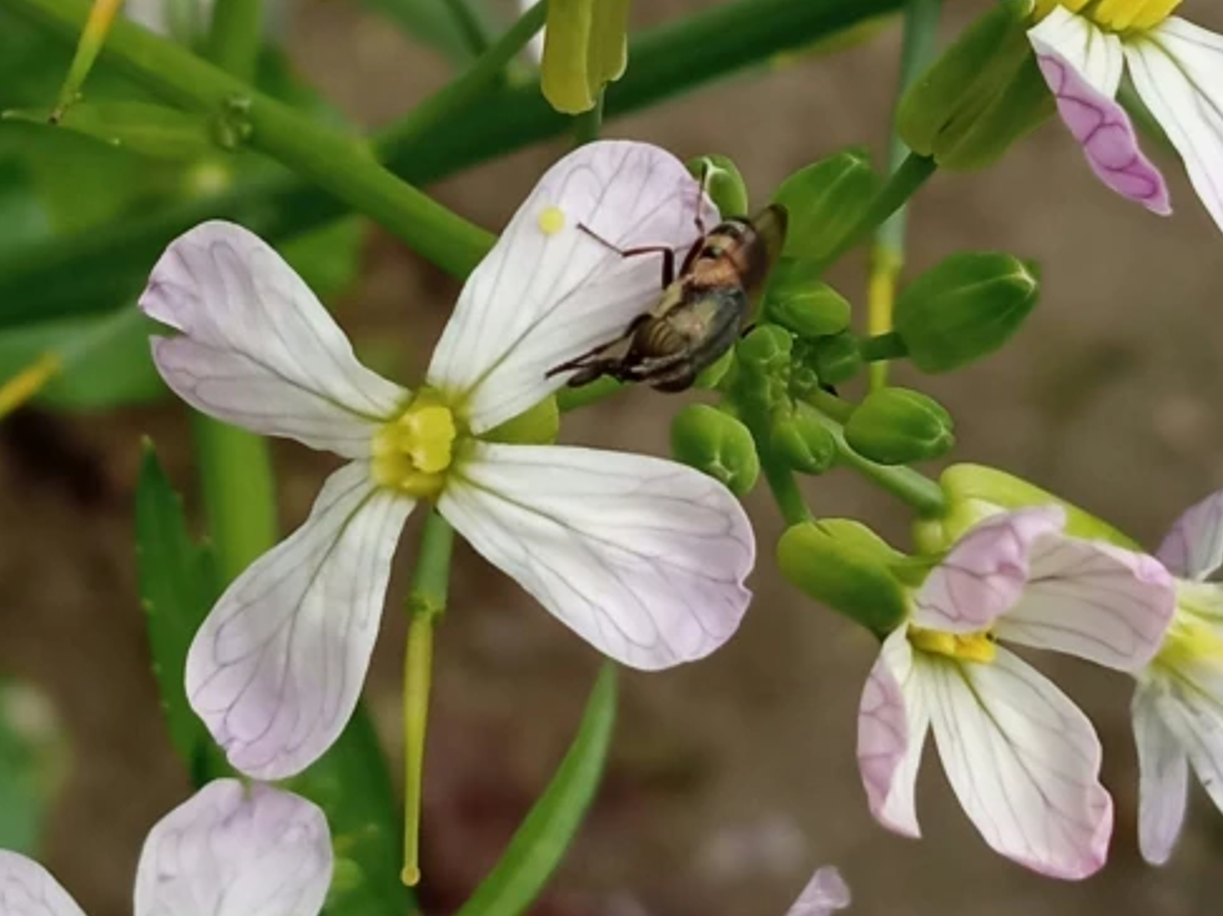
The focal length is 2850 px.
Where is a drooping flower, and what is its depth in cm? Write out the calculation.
Pixel: (449, 456)
Edges: (187, 668), (710, 220)
Span in pixels = √((710 - 187)² + (668 - 220)²) = 689 px
Real span ≈ 2.4 cm
Depth = focal length × real span / span in pixels = 2850 × 2.4 / 689 = 9.9 cm
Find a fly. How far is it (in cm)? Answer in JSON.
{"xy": [690, 308], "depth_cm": 9.8}
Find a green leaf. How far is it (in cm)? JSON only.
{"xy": [524, 849], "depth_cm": 11.4}
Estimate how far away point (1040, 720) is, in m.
0.100
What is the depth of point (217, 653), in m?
0.097
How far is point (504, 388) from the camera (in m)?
0.102
